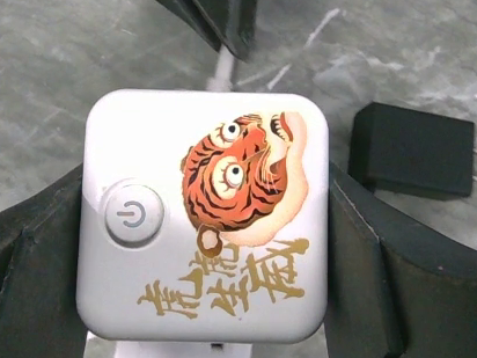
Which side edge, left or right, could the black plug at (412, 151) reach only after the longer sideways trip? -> left
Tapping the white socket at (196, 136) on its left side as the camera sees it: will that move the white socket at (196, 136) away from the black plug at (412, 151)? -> no
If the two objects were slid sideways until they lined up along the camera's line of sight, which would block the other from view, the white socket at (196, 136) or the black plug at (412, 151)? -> the white socket
